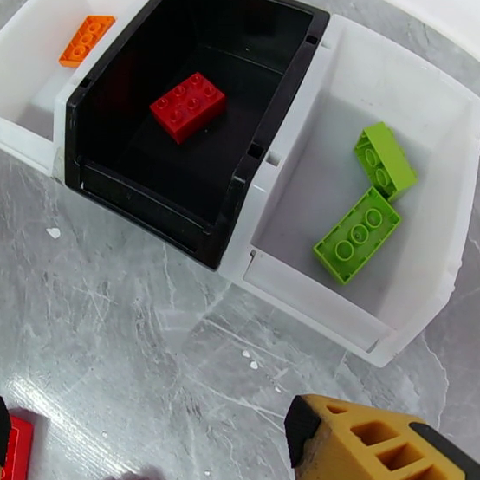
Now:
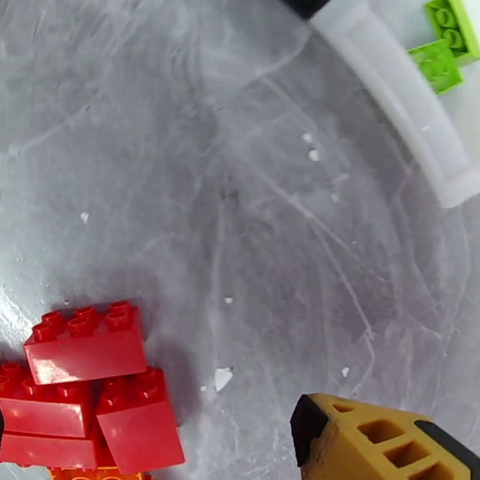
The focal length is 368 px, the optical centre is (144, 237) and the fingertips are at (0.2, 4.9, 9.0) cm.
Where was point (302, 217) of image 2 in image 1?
[252, 411]
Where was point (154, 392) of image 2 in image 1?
out of view
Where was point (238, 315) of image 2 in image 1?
out of view
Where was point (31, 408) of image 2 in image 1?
out of view
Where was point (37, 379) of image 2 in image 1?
out of view
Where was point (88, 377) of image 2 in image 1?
out of view
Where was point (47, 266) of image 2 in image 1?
[88, 462]
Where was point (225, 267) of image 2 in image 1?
[200, 454]
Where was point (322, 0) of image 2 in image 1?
[218, 256]
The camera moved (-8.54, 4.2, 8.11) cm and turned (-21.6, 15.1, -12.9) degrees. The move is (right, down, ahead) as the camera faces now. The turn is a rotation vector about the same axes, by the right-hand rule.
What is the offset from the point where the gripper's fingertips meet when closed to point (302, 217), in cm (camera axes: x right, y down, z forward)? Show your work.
Same point in image 1: (252, 411)
Lens distortion: small
Without the rotation = (252, 411) rotated by (21.6, -15.1, 12.9) degrees = (125, 265)
Parallax in x = 125 − 302 = -177 px
Pixels from centre = 125 − 144 = -19 px
Depth = (focal length × move right − pixels from centre × move ahead) ÷ parallax = (368 × (-8.54) − (-19) × 8.11) ÷ (-177) = (-3142.72 − (-154.09)) ÷ (-177) = -2988.63 ÷ (-177) = 16.9 cm
Right of the camera ≈ 7.9 cm
Down from the camera ≈ -1.0 cm
Offset = (right, down, depth) − fingertips = (7.9, -1.0, 16.9) − (0.2, 4.9, 9.0) = (7.7, -5.9, 7.9) cm
Between the fingers? no
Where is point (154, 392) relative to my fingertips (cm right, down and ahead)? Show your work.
Same point in image 1: out of view, so can't triangulate
Depth ≈ 14.5 cm
Right of the camera ≈ 0.4 cm
Down from the camera ≈ 6.5 cm
Offset = (right, down, depth) − fingertips = (0.4, 6.5, 14.5) − (0.2, 4.9, 9.0) = (0.2, 1.6, 5.5) cm
Between the fingers? no
